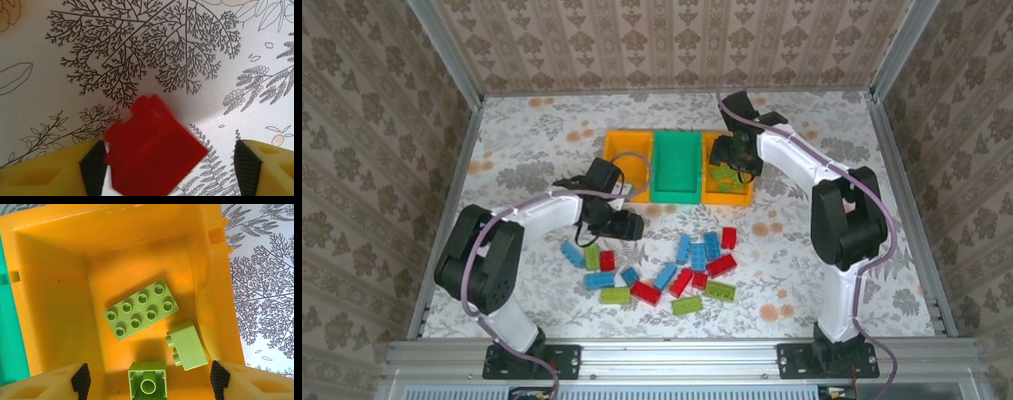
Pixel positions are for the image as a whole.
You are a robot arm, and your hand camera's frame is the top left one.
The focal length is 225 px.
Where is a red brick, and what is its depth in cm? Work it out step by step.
Position in the image: (152, 160)
Endpoints: (112, 188), (177, 121)
Apparent span = √((177 - 112)² + (188 - 121)²) = 93 px
Real span ≈ 3.4 cm
Distance = focal length · real span / apparent span = 225 · 3.4 / 93 = 8.2 cm
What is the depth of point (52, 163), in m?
0.07
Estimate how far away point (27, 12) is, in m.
0.08
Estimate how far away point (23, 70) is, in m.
0.09
